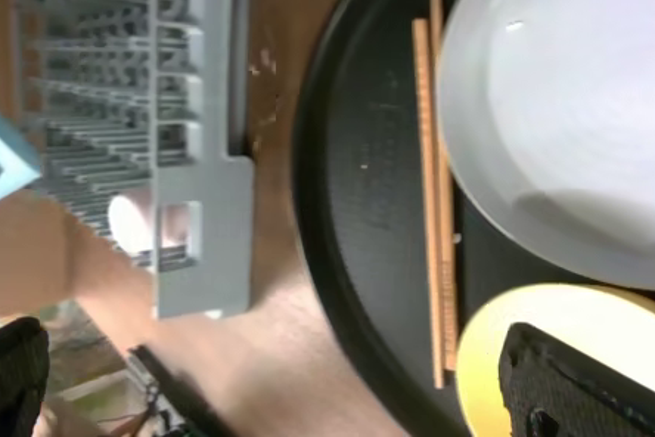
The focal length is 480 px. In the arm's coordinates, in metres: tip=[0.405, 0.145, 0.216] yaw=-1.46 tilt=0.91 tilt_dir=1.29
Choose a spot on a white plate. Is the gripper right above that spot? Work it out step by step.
White plate: at (595, 68)
Going straight down, the gripper lands at: (611, 208)
Offset right in the picture ≈ -0.011 m
Offset up in the picture ≈ 0.069 m
Picture right, in the arm's axes = (cos(yaw), sin(yaw)) = (cos(-1.46), sin(-1.46)) = (0.111, -0.994)
Picture up, in the arm's axes = (-sin(yaw), cos(yaw)) = (0.994, 0.111)
Move = offset right × picture right + offset up × picture up = -0.011 × (0.111, -0.994) + 0.069 × (0.994, 0.111) = (0.067, 0.019) m
Goal = tip + move = (0.405, 0.145) + (0.067, 0.019) = (0.472, 0.164) m
Length of the move = √(0.067² + 0.019²) = 0.070 m
Lined up (within 0.02 m)? 0.070 ≥ 0.02, so no
